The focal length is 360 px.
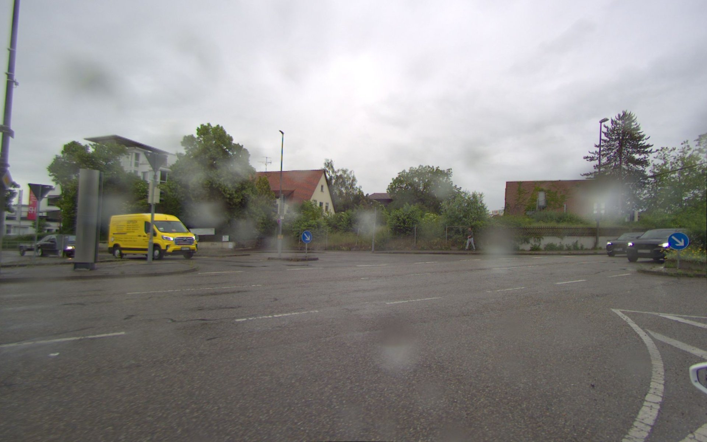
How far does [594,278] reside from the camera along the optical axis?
10.5 m

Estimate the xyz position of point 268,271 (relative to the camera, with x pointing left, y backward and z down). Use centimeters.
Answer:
(262, -1084, 138)

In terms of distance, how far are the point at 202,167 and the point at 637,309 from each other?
106ft

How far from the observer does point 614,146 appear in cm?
5234

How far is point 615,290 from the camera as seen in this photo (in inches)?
335

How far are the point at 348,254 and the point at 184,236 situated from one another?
28.7 ft

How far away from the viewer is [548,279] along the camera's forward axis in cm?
1014

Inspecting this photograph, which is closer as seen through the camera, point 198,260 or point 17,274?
point 17,274

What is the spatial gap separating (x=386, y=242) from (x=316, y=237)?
6525 mm

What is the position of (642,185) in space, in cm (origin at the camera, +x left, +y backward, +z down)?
(-4350, -5510, -561)

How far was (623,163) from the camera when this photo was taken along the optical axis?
54153mm

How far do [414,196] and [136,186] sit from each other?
166 ft

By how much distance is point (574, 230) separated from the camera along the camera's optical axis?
94.1ft

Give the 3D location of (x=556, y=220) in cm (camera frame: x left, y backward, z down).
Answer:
(-1837, -3321, -31)

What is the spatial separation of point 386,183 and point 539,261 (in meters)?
59.7

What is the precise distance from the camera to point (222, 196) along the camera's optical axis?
107ft

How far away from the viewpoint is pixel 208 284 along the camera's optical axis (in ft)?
27.8

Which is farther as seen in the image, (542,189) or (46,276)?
(542,189)

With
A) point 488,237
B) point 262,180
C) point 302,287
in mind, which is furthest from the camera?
point 262,180

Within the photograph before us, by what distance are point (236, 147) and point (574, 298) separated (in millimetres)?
33481

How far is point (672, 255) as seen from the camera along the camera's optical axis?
42.1ft

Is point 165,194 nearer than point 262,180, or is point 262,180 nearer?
point 165,194

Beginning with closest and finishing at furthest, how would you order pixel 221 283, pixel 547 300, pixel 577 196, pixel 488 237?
pixel 547 300 → pixel 221 283 → pixel 488 237 → pixel 577 196
